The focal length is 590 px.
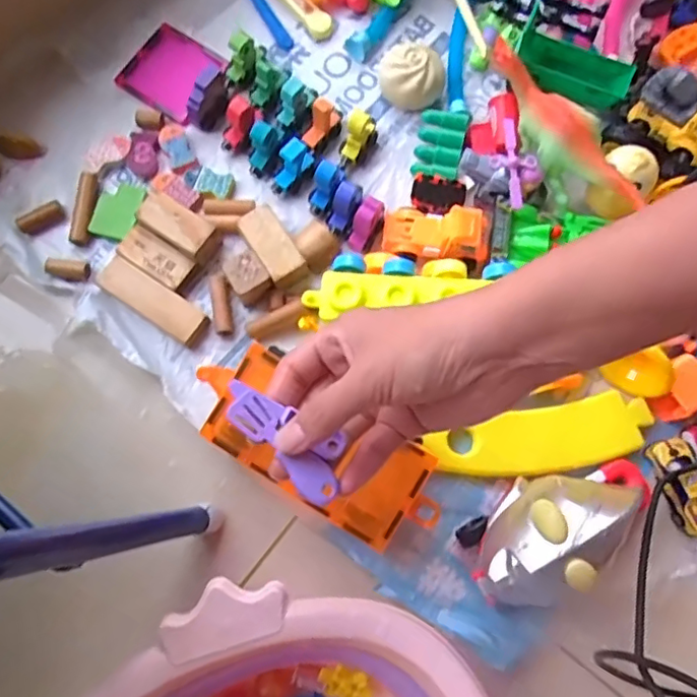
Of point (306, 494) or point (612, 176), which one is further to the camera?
point (612, 176)

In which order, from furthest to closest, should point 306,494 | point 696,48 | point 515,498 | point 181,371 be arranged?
1. point 696,48
2. point 181,371
3. point 515,498
4. point 306,494

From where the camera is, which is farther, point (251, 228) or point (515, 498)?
point (251, 228)

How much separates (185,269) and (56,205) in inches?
4.84

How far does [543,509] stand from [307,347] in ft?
0.648

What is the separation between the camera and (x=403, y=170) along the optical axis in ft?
1.653

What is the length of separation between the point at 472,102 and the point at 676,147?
17.3cm

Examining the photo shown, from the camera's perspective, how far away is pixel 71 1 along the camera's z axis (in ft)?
1.596

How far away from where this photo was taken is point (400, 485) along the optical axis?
1.299ft

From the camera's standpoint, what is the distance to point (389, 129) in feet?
1.688

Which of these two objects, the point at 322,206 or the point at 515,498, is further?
the point at 322,206

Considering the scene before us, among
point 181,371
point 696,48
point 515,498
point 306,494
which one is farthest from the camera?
point 696,48

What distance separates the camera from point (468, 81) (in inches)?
21.03

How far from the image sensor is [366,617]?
0.343m

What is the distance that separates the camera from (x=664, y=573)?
1.369 feet

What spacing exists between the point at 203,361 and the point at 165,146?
0.615ft

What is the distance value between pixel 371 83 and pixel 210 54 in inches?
5.70

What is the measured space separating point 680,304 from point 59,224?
0.461 m

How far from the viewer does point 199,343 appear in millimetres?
465

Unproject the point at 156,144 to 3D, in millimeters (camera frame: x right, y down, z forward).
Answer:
(-163, -174, 499)

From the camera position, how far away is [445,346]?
0.257 metres

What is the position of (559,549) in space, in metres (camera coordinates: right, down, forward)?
(0.129, 0.123, 0.358)

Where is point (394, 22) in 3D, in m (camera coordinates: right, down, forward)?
(0.042, -0.296, 0.532)
